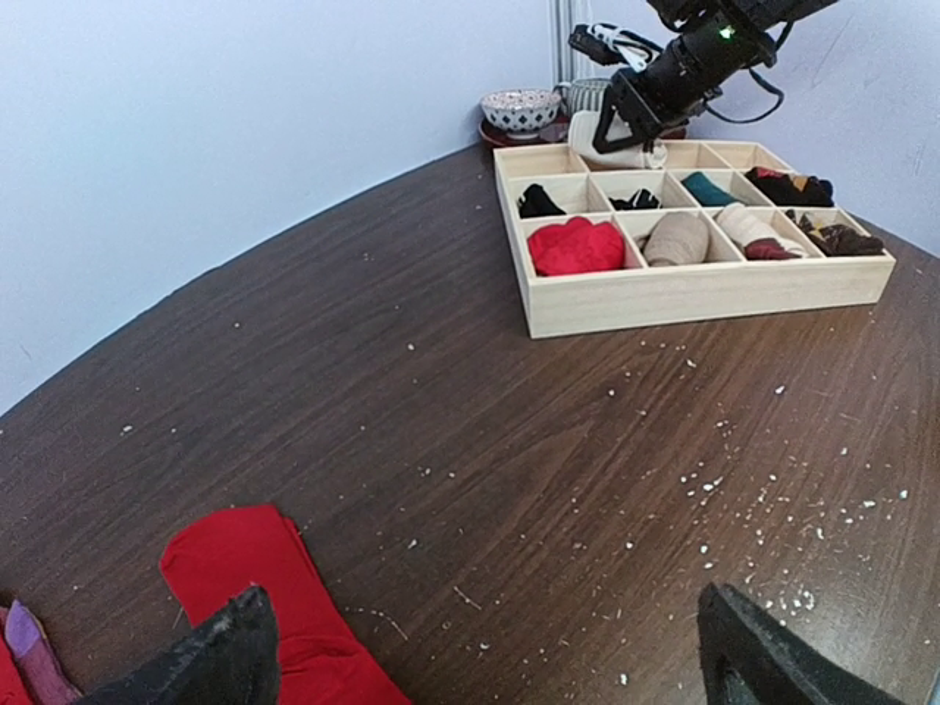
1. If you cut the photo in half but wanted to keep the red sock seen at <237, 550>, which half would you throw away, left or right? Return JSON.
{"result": "right"}
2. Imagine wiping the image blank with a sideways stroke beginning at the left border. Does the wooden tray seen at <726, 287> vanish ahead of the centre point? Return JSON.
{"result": "no"}
